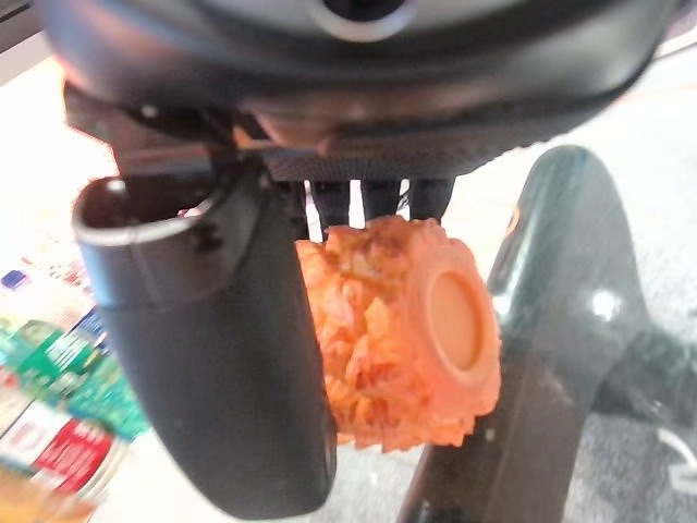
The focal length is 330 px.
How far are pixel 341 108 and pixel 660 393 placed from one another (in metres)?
0.160

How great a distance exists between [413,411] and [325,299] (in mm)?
41

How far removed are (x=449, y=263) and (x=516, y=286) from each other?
120mm

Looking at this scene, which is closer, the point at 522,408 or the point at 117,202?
the point at 117,202

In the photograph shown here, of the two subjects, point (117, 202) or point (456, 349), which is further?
point (456, 349)

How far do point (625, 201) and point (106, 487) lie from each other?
471 mm

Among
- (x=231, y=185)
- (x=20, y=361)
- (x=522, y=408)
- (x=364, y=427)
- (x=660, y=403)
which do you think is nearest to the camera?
(x=231, y=185)

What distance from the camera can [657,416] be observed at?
121mm

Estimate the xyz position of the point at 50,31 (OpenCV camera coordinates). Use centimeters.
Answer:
(-4.1, -3.4, 4.4)

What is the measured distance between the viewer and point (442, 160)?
6.8cm

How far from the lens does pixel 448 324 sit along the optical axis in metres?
0.104

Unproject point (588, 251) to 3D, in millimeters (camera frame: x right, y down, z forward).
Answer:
(142, -13, 192)

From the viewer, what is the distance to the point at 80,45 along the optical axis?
43 millimetres

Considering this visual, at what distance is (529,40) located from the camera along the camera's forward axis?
0.142ft

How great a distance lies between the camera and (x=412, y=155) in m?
0.065

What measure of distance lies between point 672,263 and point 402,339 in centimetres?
15.3

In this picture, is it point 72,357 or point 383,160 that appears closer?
point 383,160

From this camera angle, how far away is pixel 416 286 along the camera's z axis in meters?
0.099

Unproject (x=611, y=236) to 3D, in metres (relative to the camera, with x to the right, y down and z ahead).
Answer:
(0.152, -0.021, 0.189)

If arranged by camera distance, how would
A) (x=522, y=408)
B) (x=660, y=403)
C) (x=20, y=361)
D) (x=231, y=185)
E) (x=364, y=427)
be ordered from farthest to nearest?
(x=20, y=361), (x=522, y=408), (x=660, y=403), (x=364, y=427), (x=231, y=185)

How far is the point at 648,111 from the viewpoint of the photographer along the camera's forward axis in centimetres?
23.7

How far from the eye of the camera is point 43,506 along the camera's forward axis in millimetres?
277

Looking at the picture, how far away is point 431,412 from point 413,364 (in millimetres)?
16
